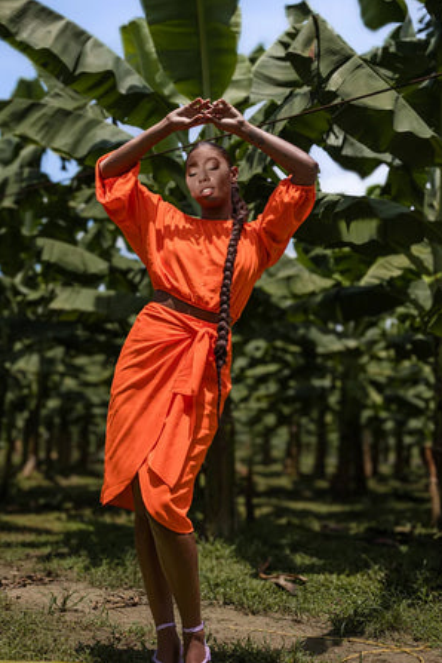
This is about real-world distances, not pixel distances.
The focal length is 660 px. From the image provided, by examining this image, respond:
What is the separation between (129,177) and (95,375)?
18139mm

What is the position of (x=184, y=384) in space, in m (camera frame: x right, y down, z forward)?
(-0.16, 0.23, 2.85)

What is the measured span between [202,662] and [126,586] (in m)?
2.44

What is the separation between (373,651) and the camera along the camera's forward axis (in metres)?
3.55

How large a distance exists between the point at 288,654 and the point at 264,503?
10.9 metres

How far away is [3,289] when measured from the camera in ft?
36.1

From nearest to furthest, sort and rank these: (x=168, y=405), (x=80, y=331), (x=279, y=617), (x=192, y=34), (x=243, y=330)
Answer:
1. (x=168, y=405)
2. (x=279, y=617)
3. (x=192, y=34)
4. (x=243, y=330)
5. (x=80, y=331)

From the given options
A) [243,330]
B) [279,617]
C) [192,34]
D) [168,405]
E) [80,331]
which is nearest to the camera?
[168,405]

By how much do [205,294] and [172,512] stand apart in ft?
3.13

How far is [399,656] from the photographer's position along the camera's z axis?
3504 millimetres

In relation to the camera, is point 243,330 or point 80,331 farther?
point 80,331

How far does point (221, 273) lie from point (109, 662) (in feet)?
6.18

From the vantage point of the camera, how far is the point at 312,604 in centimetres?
454

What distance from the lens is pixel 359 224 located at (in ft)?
19.6

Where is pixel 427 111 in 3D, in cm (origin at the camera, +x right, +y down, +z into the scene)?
(178, -190, 574)

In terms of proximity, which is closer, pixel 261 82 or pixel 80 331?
pixel 261 82

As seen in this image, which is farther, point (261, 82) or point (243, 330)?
point (243, 330)

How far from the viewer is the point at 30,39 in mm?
5660

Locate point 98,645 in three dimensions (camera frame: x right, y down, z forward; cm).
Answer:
(-62, 159, 339)

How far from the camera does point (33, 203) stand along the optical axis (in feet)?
29.3

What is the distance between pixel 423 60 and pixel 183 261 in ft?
12.9

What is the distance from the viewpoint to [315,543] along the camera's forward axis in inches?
295

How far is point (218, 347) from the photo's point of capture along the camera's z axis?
9.63ft
